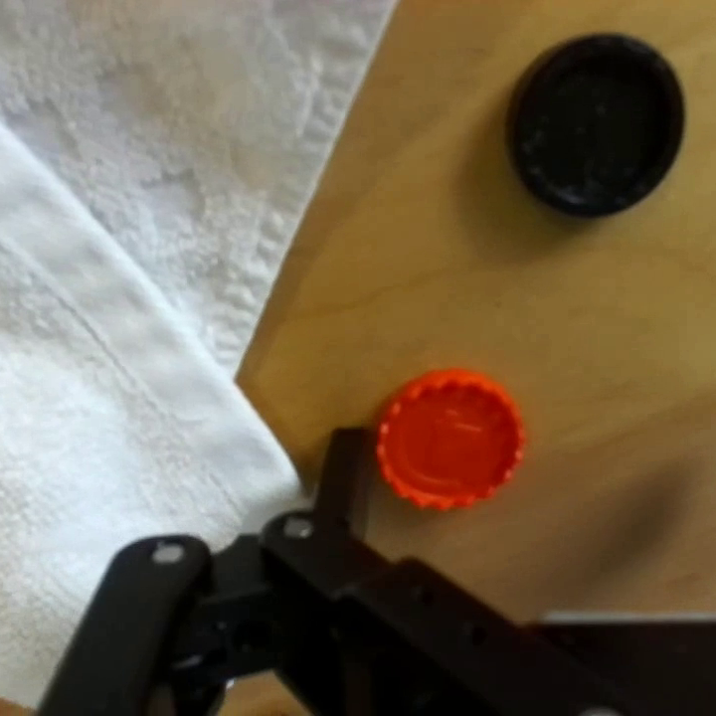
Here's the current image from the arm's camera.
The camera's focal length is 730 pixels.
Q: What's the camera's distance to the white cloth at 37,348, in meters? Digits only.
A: 0.127
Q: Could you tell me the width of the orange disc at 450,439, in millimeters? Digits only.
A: 31
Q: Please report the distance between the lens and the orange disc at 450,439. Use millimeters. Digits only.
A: 153
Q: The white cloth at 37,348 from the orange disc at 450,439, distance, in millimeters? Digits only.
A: 79
